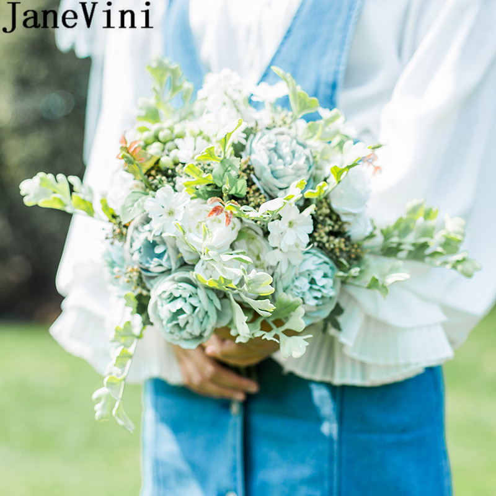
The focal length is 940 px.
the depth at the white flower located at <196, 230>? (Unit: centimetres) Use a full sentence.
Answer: The white flower located at <196, 230> is at a depth of 87.4 cm.
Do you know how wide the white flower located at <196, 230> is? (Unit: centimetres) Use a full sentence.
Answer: To grasp the white flower located at <196, 230>, the gripper must open about 6.1 cm.
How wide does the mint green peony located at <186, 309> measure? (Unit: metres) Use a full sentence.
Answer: The physical width of the mint green peony located at <186, 309> comes out to 0.070 m.
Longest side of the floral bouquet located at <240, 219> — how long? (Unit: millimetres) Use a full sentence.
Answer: The longest visible dimension of the floral bouquet located at <240, 219> is 423 mm.
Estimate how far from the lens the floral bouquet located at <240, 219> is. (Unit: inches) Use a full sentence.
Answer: The distance from the camera to the floral bouquet located at <240, 219> is 35.3 in.
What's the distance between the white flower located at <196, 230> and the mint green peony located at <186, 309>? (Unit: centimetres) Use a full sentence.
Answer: The white flower located at <196, 230> and the mint green peony located at <186, 309> sit about 7.4 cm from each other.
